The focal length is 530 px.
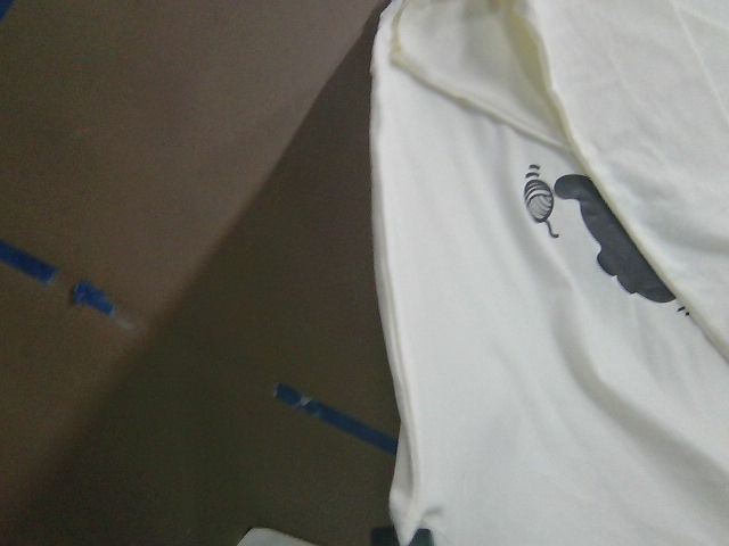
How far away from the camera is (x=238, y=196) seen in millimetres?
322

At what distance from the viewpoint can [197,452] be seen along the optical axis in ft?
1.070

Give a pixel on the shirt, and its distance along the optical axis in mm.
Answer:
[547,375], 370 mm

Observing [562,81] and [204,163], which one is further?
[562,81]

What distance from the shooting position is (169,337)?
1.039 feet

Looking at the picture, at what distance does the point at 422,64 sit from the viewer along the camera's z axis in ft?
1.131

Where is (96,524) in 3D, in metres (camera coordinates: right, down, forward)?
(-0.160, 0.148, 0.313)

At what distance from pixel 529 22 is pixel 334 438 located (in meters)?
0.313

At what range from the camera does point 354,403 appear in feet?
1.157

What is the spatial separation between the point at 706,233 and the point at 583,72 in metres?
0.166

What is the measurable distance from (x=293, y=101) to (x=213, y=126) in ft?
0.167

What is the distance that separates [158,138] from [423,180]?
0.165 m

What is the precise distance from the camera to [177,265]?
12.43 inches

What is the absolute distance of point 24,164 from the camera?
0.947ft

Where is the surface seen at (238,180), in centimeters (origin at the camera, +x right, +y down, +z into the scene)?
(-7.7, -5.8, 32.2)

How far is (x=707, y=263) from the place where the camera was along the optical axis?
423mm

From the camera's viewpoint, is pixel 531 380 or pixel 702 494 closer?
pixel 531 380

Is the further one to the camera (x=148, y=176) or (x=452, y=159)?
(x=452, y=159)
